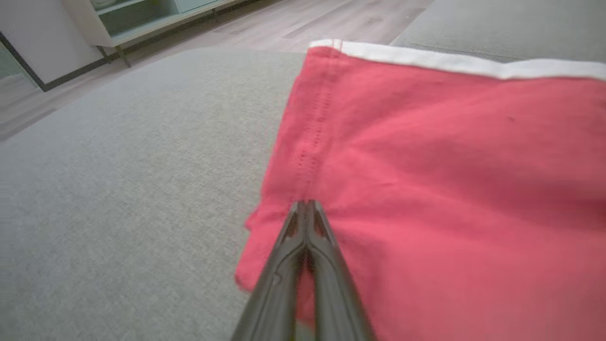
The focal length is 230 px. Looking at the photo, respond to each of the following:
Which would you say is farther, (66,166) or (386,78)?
(66,166)

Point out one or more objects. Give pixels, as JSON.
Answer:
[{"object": "red garment", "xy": [450, 166]}]

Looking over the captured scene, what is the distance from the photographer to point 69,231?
0.160m

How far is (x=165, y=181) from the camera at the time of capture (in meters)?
0.173

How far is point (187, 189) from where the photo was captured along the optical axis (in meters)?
0.164

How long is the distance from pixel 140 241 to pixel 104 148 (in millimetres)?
139

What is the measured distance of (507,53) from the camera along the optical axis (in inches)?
14.18

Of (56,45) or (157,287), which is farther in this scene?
(56,45)

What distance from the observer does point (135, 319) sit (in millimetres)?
114

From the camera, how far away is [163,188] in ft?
0.553

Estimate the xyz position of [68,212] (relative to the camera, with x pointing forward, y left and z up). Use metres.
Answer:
(0.172, 0.179, -0.018)

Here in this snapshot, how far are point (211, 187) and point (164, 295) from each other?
7.1 centimetres

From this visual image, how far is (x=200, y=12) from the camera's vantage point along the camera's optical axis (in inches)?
72.87

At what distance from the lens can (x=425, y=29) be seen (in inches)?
17.52

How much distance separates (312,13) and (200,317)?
247.3 cm

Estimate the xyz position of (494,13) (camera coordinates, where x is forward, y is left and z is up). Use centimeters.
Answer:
(41.4, -35.9, 32.9)

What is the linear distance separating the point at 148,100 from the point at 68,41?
2.134 m

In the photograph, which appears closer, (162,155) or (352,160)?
(352,160)
